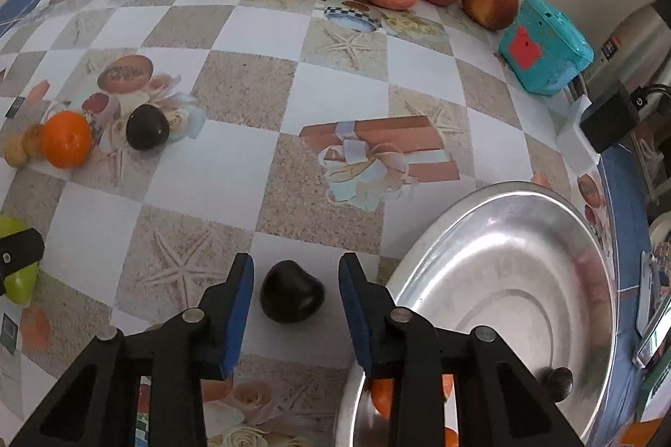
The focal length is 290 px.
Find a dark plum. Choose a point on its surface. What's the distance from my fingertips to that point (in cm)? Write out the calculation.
Where the fingertips would meet: at (295, 266), depth ~ 12.9 cm
Dark plum: at (292, 296), depth ~ 11.8 cm
Ahead = object depth - fingertip depth = 11.8 - 12.9 = -1.1 cm
Right of the fingertips ~ -0.2 cm
Down from the fingertips ~ 1.0 cm
Straight-line distance = sqrt(ahead**2 + right**2 + down**2) = sqrt((-1.1)**2 + (-0.2)**2 + 1.0**2) = 1.5 cm
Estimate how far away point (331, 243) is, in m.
0.148
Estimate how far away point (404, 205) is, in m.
0.159
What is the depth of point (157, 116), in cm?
15.2
